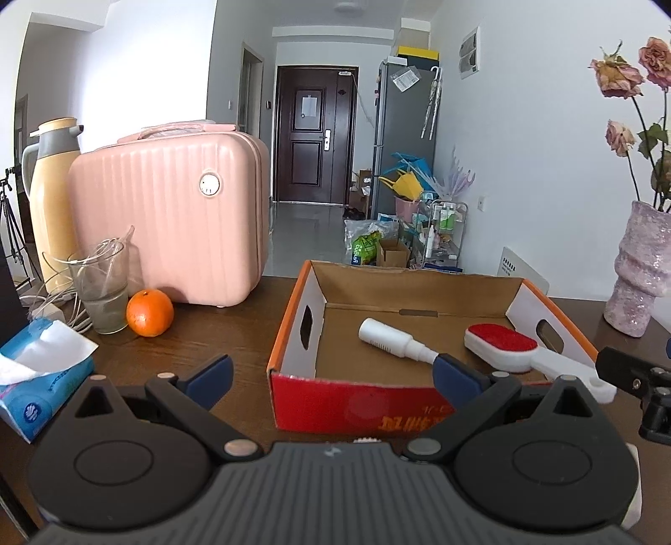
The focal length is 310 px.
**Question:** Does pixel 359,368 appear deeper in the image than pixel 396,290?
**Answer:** No.

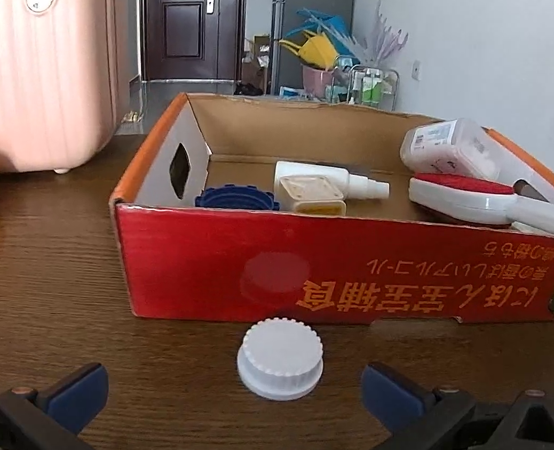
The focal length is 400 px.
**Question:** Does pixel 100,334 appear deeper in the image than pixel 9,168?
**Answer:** No.

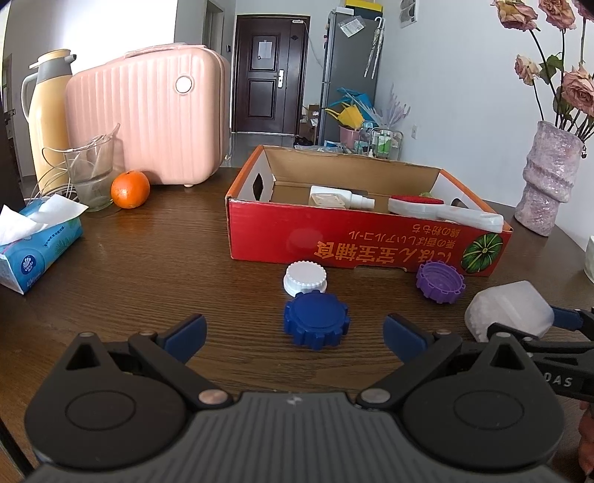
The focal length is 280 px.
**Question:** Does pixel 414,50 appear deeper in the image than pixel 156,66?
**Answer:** Yes.

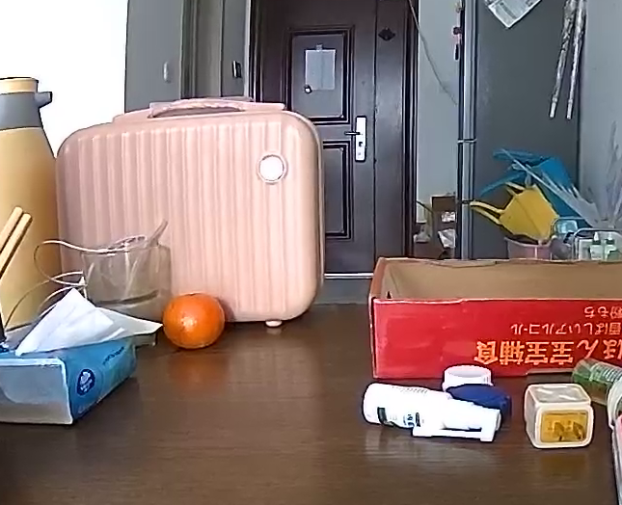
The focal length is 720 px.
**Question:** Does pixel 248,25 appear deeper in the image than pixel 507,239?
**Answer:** Yes.

